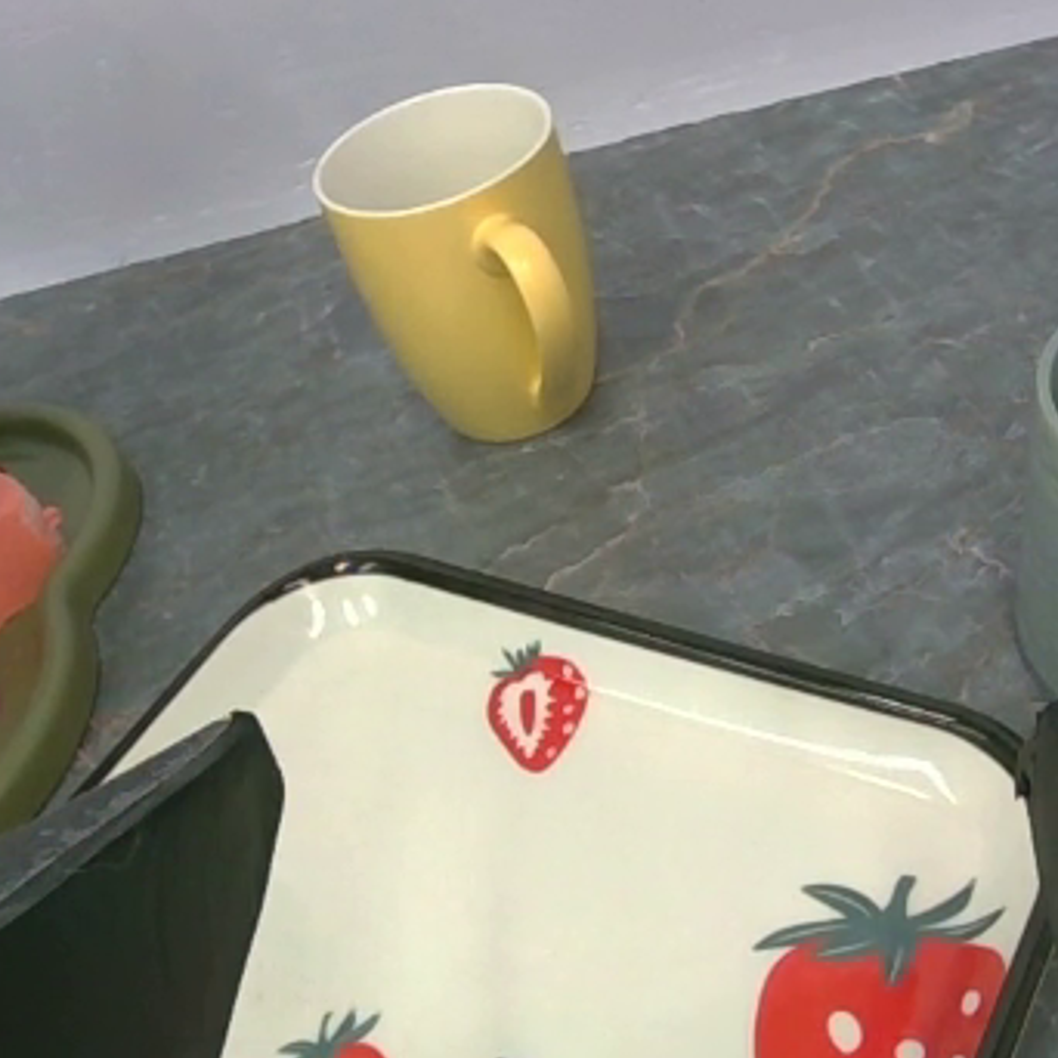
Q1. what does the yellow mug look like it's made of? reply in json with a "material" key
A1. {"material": "ceramic"}

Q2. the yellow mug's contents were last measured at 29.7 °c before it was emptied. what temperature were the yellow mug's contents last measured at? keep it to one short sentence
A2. they were last measured at 29.7 °c.

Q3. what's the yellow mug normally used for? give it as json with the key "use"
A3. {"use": "drinking hot drinks like tea or coffee"}

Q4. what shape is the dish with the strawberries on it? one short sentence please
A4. it looks like a rectangle with rounded corners.

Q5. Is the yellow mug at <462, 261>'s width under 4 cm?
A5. no

